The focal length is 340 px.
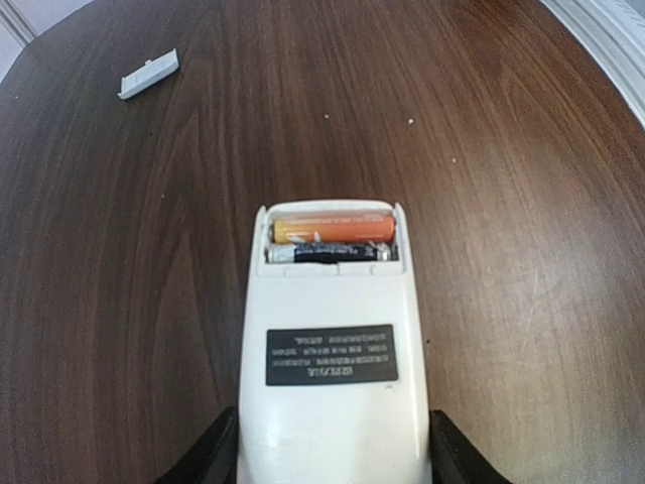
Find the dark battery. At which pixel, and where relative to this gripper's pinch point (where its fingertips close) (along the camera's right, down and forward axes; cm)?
(328, 252), offset (-0.2, -5.3, 2.0)

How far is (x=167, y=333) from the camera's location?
0.439ft

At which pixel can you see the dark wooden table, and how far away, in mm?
[524,202], 133 mm

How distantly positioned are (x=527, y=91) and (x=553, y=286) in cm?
11.4

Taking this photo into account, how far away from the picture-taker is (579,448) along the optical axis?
0.094 metres

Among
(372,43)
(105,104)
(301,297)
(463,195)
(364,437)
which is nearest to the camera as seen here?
(364,437)

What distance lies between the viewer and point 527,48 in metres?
0.170

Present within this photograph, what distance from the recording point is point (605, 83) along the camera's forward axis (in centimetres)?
15.4

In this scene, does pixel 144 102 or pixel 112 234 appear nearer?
pixel 112 234

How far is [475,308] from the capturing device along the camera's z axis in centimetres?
12.1

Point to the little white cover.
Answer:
(148, 75)

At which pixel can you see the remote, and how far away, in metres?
[333, 313], 0.098 metres

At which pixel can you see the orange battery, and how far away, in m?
(333, 225), 0.119 m

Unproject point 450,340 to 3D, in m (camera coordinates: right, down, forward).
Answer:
(0.045, 0.033, 0.118)

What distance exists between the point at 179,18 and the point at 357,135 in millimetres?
235

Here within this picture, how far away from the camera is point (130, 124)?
0.621 feet

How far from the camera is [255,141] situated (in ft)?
0.539

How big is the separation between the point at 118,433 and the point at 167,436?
0.029 metres

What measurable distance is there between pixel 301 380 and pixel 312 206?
0.206 feet

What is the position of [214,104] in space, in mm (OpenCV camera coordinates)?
(-70, -88, 181)

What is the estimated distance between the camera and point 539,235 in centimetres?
12.7

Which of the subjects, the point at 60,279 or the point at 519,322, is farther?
the point at 60,279
